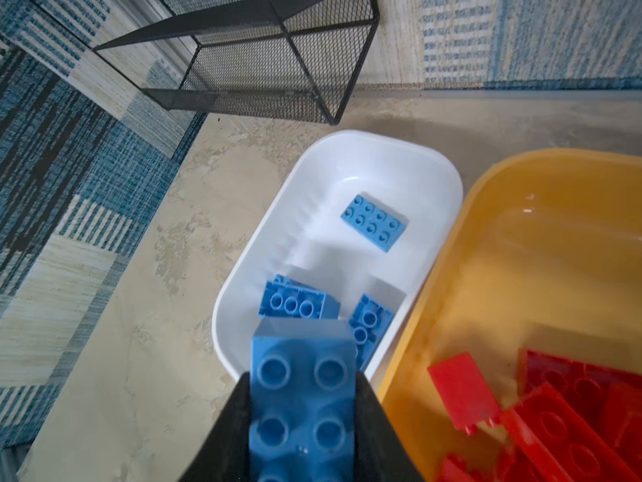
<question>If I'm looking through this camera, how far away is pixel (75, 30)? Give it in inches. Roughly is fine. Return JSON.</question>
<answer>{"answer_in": 15}</answer>
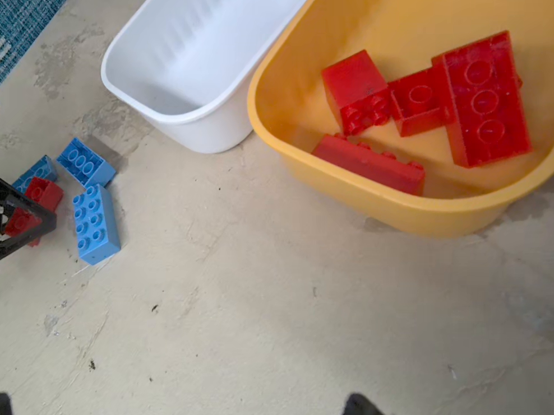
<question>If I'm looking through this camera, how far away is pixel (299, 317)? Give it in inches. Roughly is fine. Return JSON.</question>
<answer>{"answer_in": 10}</answer>
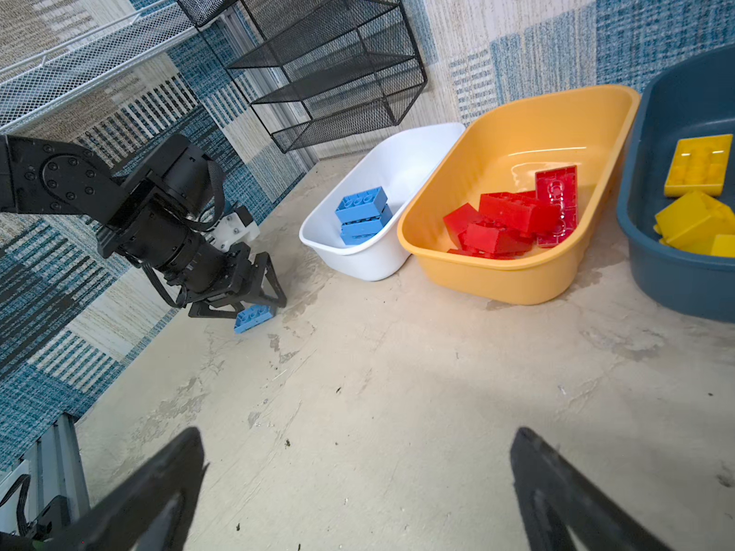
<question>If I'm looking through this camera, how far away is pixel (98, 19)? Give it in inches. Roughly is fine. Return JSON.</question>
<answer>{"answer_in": 21}</answer>
